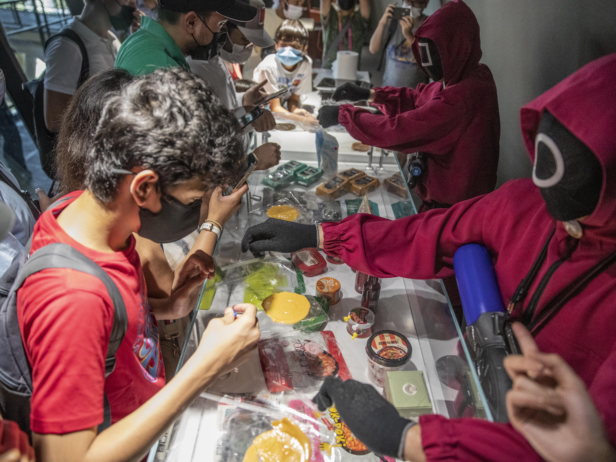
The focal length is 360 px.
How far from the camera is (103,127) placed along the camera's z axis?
1.02 meters

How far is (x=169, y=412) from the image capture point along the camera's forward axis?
39.2 inches

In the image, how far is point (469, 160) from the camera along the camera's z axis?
2.39 metres

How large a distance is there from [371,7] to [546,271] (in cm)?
617

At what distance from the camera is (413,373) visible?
57.3 inches

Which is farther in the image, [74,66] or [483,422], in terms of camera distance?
[74,66]

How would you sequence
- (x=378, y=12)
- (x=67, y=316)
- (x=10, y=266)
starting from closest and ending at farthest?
(x=67, y=316) → (x=10, y=266) → (x=378, y=12)

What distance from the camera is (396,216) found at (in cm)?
254

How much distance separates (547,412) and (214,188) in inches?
41.6

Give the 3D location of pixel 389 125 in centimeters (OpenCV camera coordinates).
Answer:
(53, -69, 238)

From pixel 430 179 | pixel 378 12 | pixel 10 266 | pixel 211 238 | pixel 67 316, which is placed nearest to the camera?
pixel 67 316

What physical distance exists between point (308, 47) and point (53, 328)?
6.96 meters

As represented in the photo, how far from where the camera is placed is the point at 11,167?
4.85m

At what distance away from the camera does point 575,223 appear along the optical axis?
3.58 ft

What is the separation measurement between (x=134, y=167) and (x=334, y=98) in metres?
2.56

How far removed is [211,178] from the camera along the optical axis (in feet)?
3.57

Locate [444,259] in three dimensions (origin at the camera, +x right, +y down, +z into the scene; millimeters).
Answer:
(638, 135, 1695)

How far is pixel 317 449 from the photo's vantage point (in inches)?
51.2

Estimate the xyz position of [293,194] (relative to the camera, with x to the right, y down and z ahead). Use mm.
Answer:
(-104, -264, 2667)

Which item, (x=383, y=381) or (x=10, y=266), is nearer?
(x=10, y=266)

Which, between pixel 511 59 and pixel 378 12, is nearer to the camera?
pixel 511 59

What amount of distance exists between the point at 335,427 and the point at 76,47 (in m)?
3.47

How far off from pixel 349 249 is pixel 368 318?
0.34 metres
